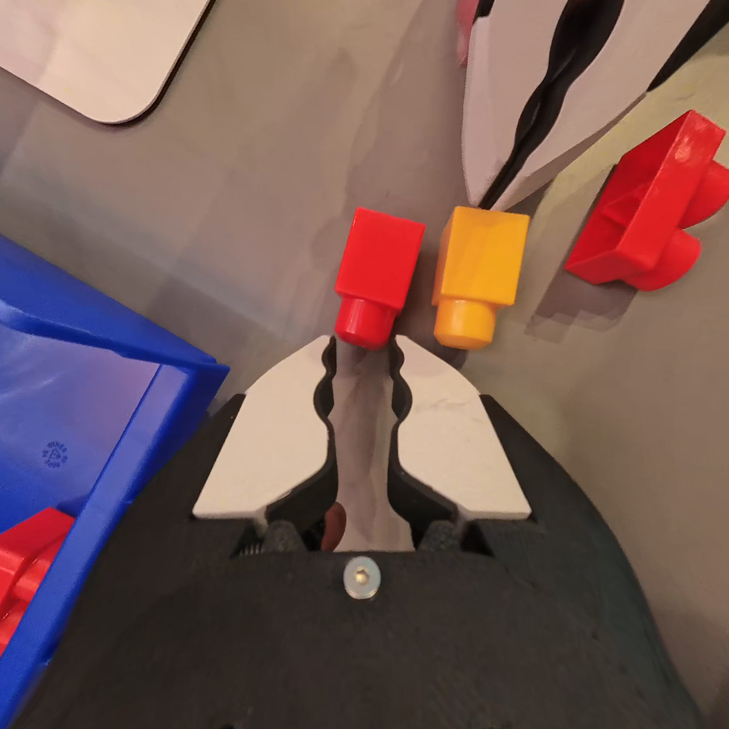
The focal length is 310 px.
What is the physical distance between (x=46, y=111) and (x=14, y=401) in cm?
16.5

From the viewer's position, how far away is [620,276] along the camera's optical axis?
141 millimetres

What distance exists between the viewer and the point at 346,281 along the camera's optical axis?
0.439 feet

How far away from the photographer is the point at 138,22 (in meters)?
0.166

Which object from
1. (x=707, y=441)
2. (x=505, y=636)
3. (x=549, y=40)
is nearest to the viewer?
(x=505, y=636)

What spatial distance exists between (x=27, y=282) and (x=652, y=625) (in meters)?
0.172

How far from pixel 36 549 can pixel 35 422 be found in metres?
0.069

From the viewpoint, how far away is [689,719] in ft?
0.129

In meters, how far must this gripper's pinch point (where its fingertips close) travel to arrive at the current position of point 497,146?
0.090

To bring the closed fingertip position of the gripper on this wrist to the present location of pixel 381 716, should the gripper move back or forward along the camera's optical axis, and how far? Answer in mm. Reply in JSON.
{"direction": "back", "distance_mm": 106}

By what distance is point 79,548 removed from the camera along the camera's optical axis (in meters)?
0.120

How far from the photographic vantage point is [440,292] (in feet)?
0.437

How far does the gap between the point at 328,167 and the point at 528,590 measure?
0.621 feet

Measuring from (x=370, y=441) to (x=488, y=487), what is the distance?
10.2cm

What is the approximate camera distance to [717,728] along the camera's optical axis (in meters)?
0.155

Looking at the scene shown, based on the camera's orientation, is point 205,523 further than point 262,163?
No

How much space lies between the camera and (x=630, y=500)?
157 mm

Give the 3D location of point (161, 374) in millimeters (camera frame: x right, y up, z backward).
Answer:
(-78, -4, -118)

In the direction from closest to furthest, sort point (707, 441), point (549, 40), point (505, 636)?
point (505, 636) < point (549, 40) < point (707, 441)

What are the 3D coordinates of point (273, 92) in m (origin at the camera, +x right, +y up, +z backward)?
(-0.049, 0.148, -0.166)

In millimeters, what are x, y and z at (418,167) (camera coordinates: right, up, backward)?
(29, 105, -162)

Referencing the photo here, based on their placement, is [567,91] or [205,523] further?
[567,91]

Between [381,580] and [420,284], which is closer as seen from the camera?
[381,580]

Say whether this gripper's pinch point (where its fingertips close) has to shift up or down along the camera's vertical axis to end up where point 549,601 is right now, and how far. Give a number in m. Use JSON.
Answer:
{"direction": "down", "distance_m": 0.046}

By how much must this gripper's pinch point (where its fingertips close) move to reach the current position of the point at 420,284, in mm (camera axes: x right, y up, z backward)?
(30, 32, -20)

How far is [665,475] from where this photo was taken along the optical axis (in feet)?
0.512

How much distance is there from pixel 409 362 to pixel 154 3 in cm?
24.1
